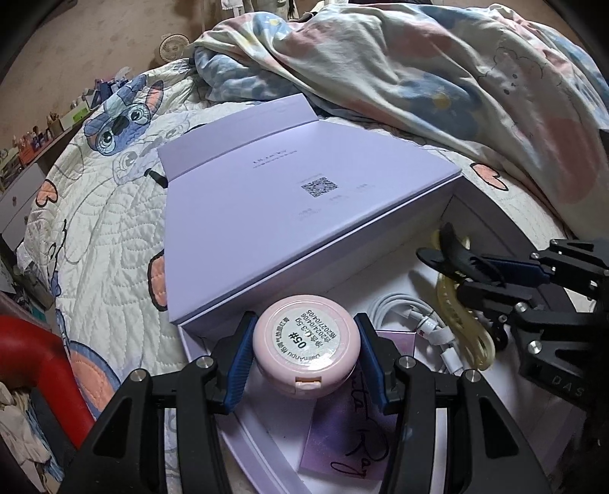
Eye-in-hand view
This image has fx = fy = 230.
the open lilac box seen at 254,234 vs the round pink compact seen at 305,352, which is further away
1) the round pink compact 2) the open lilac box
2
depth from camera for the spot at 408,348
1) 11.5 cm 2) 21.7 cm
1
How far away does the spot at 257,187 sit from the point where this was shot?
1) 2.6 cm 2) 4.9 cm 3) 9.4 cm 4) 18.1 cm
4
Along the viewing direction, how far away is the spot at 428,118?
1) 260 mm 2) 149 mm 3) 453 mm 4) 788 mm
1
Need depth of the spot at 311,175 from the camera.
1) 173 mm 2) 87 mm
1
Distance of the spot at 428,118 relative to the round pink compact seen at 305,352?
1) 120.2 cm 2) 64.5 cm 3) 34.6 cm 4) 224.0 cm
3
